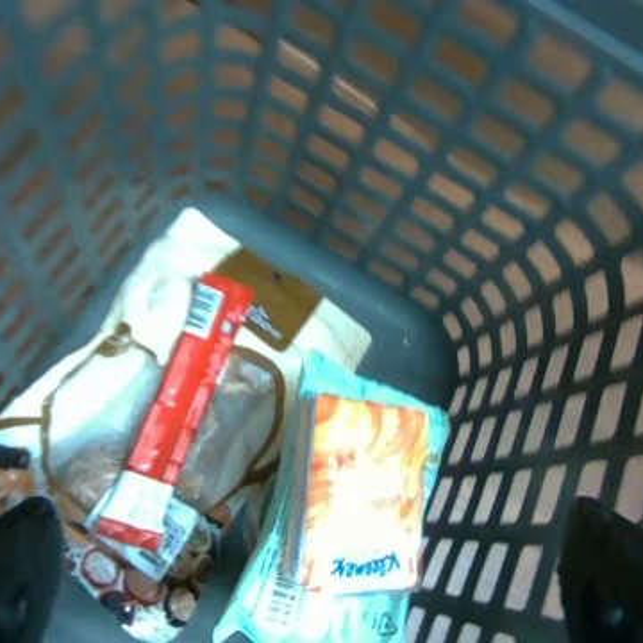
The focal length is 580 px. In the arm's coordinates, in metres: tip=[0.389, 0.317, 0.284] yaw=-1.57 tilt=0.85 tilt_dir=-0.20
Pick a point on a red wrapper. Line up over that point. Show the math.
Red wrapper: at (131, 508)
Going straight down, the gripper lands at: (194, 542)
Error right in the image ≈ -0.035 m
Error up in the image ≈ 0.016 m
Image right, in the arm's axes = (cos(yaw), sin(yaw)) = (cos(-1.57), sin(-1.57)) = (0.001, -1.000)
Image up, in the arm's axes = (-sin(yaw), cos(yaw)) = (1.000, 0.001)
Move = error right × image right + error up × image up = -0.035 × (0.001, -1.000) + 0.016 × (1.000, 0.001) = (0.016, 0.035) m
Target = tip + move = (0.389, 0.317) + (0.016, 0.035) = (0.405, 0.352) m
Distance to move = √(0.016² + 0.035²) = 0.038 m
Lined up already (within 0.02 m)? 0.038 ≥ 0.02, so no
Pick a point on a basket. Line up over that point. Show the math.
Basket: at (556, 177)
Going straight down, the gripper lands at: (194, 542)
Error right in the image ≈ 0.149 m
Error up in the image ≈ 0.166 m
Image right, in the arm's axes = (cos(yaw), sin(yaw)) = (cos(-1.57), sin(-1.57)) = (0.001, -1.000)
Image up, in the arm's axes = (-sin(yaw), cos(yaw)) = (1.000, 0.001)
Move = error right × image right + error up × image up = 0.149 × (0.001, -1.000) + 0.166 × (1.000, 0.001) = (0.166, -0.149) m
Target = tip + move = (0.389, 0.317) + (0.166, -0.149) = (0.555, 0.168) m
Distance to move = √(0.166² + (-0.149)²) = 0.223 m
Lined up already (within 0.02 m)? 0.223 ≥ 0.02, so no
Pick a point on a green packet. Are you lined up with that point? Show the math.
Green packet: at (277, 613)
Going straight down, the gripper lands at: (194, 542)
Error right in the image ≈ 0.031 m
Error up in the image ≈ -0.028 m
Image right, in the arm's axes = (cos(yaw), sin(yaw)) = (cos(-1.57), sin(-1.57)) = (0.001, -1.000)
Image up, in the arm's axes = (-sin(yaw), cos(yaw)) = (1.000, 0.001)
Move = error right × image right + error up × image up = 0.031 × (0.001, -1.000) + (-0.028) × (1.000, 0.001) = (-0.028, -0.031) m
Target = tip + move = (0.389, 0.317) + (-0.028, -0.031) = (0.361, 0.286) m
Distance to move = √((-0.028)² + (-0.031)²) = 0.042 m
Lined up (within 0.02 m)? 0.042 ≥ 0.02, so no
